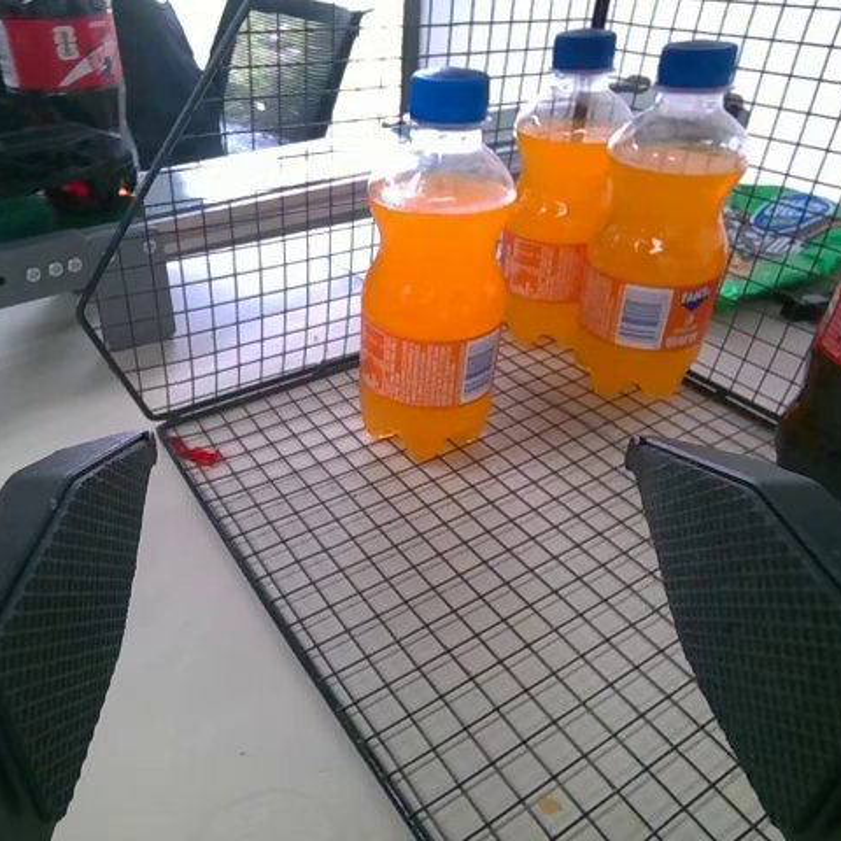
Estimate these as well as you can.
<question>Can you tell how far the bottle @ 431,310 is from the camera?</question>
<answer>approx. 0.278 meters</answer>
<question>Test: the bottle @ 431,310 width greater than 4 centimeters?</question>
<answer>yes</answer>
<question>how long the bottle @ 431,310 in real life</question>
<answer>approx. 0.162 meters</answer>
